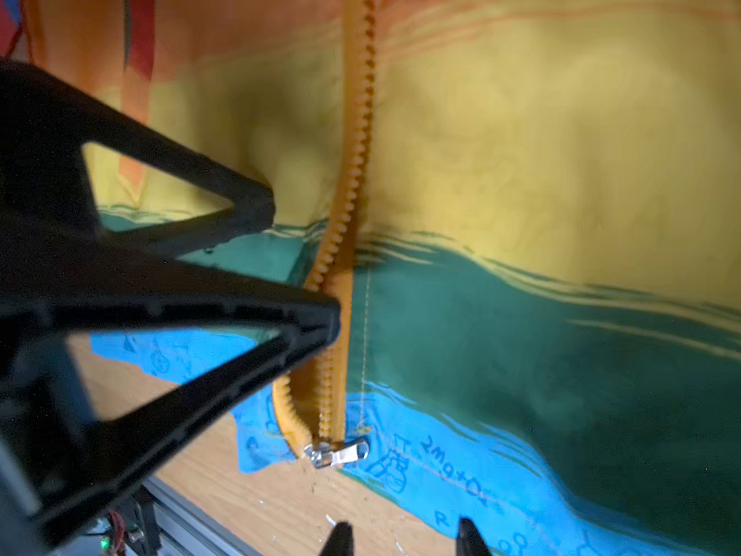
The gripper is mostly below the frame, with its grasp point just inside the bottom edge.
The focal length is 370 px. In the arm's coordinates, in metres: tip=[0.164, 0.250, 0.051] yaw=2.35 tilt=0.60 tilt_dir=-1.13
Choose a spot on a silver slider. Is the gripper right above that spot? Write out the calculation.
Silver slider: at (337, 453)
Spot straight below the gripper: (458, 456)
Error right in the picture: about -0.049 m
Error up in the picture: about -0.012 m
Picture right, in the arm's axes = (cos(yaw), sin(yaw)) = (cos(2.35), sin(2.35)) = (-0.703, 0.711)
Picture up, in the arm's axes = (-sin(yaw), cos(yaw)) = (-0.711, -0.703)
Move = error right * picture right + error up * picture up = -0.049 * (-0.703, 0.711) + (-0.012) * (-0.711, -0.703) = (0.043, -0.026) m
Goal = tip + move = (0.164, 0.250) + (0.043, -0.026) = (0.207, 0.224) m
Distance to move = sqrt(0.043^2 + (-0.026)^2) = 0.050 m
Lined up (within 0.02 m)? 0.050 >= 0.02, so no
